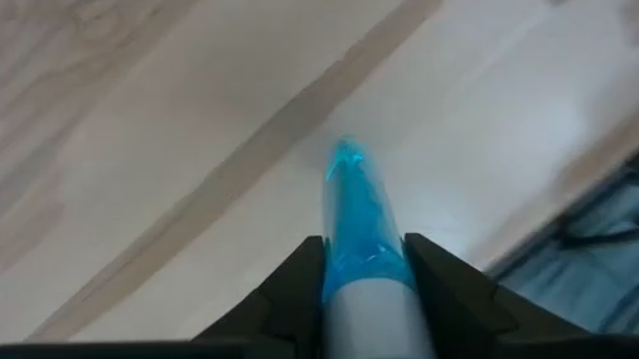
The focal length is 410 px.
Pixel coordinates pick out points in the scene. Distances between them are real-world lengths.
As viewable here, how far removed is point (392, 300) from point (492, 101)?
0.402 feet

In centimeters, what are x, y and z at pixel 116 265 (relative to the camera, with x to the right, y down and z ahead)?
(-7.8, 3.3, 15.9)

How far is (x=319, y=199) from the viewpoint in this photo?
0.168 meters

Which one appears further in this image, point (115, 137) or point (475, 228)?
point (475, 228)

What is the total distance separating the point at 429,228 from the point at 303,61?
10.0 cm

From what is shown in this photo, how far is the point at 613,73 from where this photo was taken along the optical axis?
0.176 meters

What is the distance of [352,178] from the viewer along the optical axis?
128 mm

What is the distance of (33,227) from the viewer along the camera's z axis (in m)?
0.144

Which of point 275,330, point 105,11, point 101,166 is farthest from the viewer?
point 101,166

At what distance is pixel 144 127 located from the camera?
0.137m

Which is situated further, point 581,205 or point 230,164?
point 581,205

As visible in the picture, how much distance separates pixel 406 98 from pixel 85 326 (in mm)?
159

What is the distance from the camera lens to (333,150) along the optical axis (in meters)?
0.159

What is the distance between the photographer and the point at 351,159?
0.147m

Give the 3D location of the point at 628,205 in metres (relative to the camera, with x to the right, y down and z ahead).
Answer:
(0.159, 0.014, 0.205)

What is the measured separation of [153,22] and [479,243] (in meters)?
0.174

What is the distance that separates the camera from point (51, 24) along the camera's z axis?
4.60 inches

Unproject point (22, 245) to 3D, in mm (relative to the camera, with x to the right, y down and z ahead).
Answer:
(-105, 23, 146)

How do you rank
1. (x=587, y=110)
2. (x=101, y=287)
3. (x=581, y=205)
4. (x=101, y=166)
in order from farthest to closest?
(x=581, y=205) > (x=587, y=110) > (x=101, y=287) > (x=101, y=166)

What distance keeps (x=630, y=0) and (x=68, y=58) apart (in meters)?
0.210

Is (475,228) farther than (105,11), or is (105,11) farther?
(475,228)

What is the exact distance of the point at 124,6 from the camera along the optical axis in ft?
0.391
